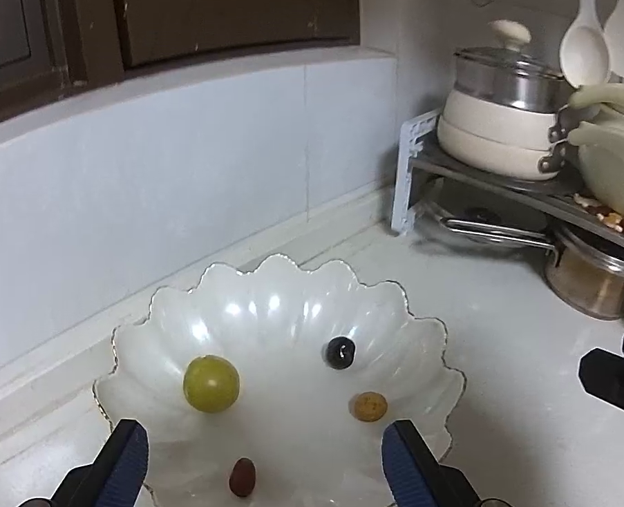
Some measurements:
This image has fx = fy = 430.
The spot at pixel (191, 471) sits 0.280 metres from the camera.
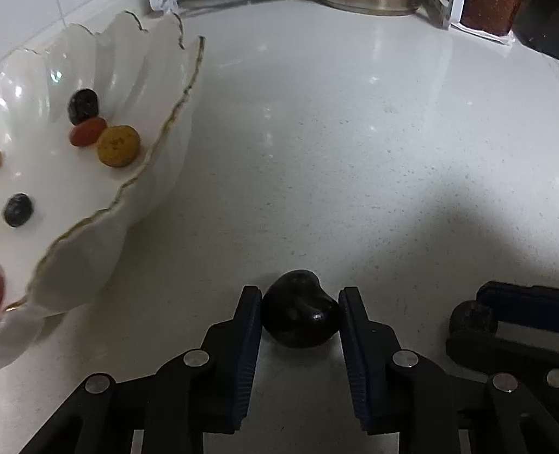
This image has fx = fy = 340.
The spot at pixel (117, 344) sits 0.134 metres from the camera.
